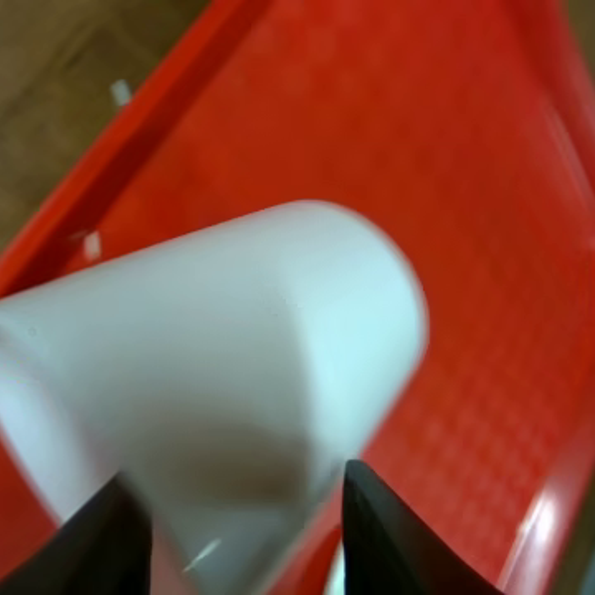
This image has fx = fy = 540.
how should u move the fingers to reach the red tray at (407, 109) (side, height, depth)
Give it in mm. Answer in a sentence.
My fingers reach the red tray at (407, 109) once I move 59 mm right, 47 mm up and 143 mm forward.

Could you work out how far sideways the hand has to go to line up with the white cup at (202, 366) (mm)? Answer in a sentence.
The side offset from the fingertips to the white cup at (202, 366) works out to 7 mm left.

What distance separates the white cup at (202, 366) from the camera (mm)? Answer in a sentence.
From the lens, the white cup at (202, 366) is about 84 mm away.

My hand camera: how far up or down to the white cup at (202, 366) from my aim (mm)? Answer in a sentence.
In the wrist view, the vertical jog that puts the tool tip in line with the white cup at (202, 366) is 26 mm up.

